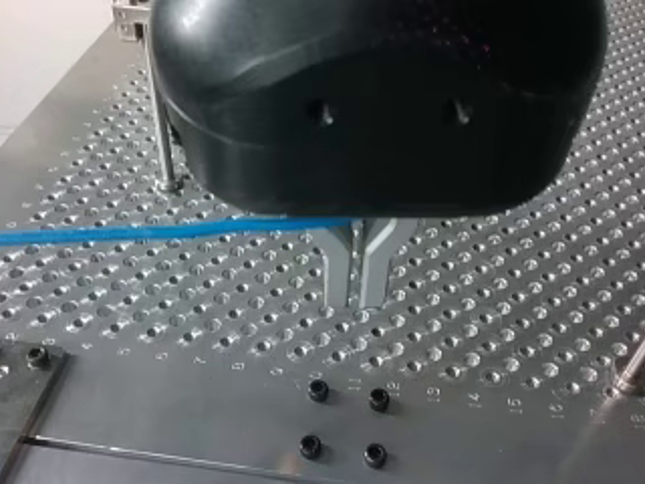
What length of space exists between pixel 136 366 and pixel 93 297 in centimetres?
5.9

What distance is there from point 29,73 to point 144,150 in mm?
1329

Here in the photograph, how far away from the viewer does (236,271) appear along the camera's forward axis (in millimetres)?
365

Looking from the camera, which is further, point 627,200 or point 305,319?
point 627,200

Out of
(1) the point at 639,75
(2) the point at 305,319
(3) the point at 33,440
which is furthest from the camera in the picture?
(1) the point at 639,75

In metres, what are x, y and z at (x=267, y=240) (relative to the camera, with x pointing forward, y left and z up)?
(0.387, 0.035, 0.001)

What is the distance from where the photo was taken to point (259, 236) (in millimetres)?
389

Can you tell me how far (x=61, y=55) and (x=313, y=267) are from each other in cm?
140.7

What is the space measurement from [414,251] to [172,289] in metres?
0.150

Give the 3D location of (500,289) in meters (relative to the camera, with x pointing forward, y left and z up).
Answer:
(0.367, -0.106, -0.028)

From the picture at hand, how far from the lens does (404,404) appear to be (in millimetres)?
303

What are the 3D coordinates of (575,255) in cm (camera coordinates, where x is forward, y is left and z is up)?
(39.3, -16.0, -0.8)

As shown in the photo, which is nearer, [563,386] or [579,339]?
[563,386]

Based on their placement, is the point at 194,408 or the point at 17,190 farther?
the point at 17,190

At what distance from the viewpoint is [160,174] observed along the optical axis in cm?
43.5

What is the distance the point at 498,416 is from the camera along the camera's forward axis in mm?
301

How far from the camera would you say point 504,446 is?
0.948ft

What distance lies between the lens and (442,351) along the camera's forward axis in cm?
32.9

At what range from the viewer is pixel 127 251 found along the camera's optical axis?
37.2 centimetres

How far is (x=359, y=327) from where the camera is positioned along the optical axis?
33.8 centimetres

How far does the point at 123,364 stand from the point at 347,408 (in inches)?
4.57

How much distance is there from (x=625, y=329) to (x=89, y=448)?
28.9cm

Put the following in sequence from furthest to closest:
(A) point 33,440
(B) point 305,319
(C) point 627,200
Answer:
(C) point 627,200, (B) point 305,319, (A) point 33,440
